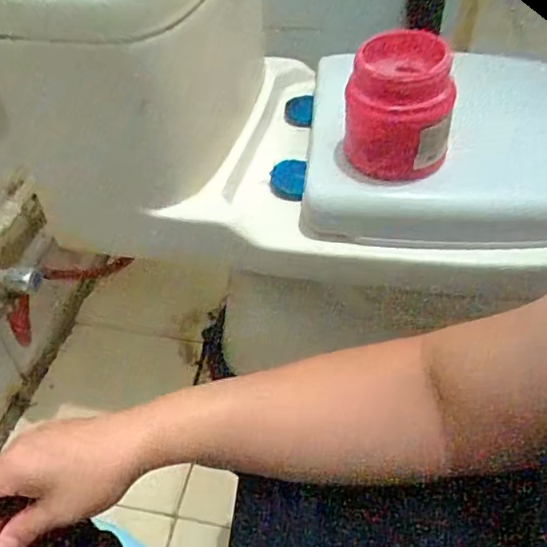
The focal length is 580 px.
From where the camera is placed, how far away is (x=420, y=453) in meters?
0.386

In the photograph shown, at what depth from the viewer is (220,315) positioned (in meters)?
1.018

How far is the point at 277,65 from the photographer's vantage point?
0.783 m

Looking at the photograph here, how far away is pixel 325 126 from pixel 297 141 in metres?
0.046

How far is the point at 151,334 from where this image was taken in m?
1.047

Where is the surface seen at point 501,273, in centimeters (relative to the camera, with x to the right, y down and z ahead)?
(22.4, 0.0, 56.7)

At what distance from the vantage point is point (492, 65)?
19.41 inches

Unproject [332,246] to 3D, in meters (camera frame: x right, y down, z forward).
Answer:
(0.059, -0.027, 0.581)

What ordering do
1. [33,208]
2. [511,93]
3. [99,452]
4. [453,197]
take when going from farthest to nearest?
[33,208] > [453,197] > [511,93] > [99,452]

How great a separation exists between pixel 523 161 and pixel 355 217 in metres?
0.163

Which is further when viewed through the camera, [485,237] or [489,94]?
[485,237]

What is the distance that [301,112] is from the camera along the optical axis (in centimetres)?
75.6

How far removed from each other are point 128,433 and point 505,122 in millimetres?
412

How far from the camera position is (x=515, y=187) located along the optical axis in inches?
21.29

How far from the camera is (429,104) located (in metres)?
0.507

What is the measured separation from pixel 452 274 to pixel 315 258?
13.8 cm

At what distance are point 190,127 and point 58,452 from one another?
2.099 ft

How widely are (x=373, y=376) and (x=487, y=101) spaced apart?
27.8cm

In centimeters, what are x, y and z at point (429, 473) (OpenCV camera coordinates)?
(10.6, 13.5, 38.9)

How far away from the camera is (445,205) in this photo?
1.841ft

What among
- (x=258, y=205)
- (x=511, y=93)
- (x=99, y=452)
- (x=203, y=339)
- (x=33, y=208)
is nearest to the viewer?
(x=99, y=452)

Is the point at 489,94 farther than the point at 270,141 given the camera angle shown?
No

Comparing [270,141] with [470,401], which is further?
[270,141]
